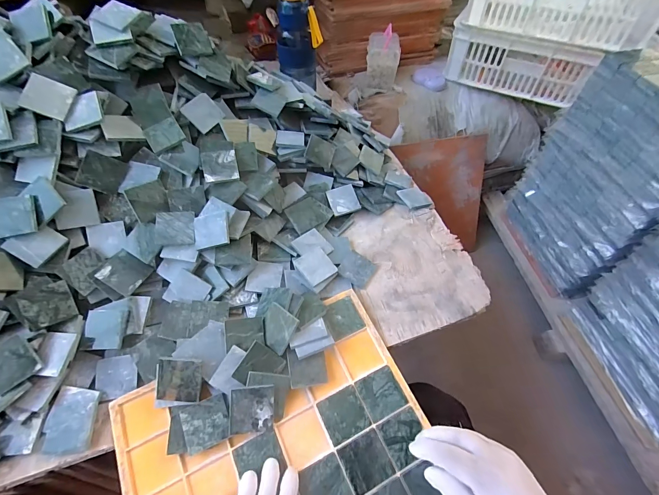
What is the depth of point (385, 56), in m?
0.873
